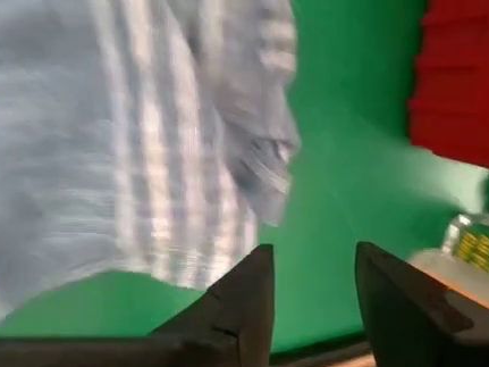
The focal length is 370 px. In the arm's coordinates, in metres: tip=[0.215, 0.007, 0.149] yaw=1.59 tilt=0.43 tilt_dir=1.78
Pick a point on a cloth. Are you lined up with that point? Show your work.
Cloth: at (108, 140)
Spot straight below the gripper: (200, 175)
Error right in the image: about -0.054 m
Error up in the image: about 0.025 m
Image right, in the arm's axes = (cos(yaw), sin(yaw)) = (cos(1.59), sin(1.59)) = (-0.019, 1.000)
Image up, in the arm's axes = (-sin(yaw), cos(yaw)) = (-1.000, -0.019)
Move = error right * image right + error up * image up = -0.054 * (-0.019, 1.000) + 0.025 * (-1.000, -0.019) = (-0.024, -0.054) m
New position = tip + move = (0.215, 0.007) + (-0.024, -0.054) = (0.191, -0.047) m
Distance to move = sqrt((-0.024)^2 + (-0.054)^2) = 0.059 m
Lined up (within 0.02 m)? 0.059 >= 0.02, so no
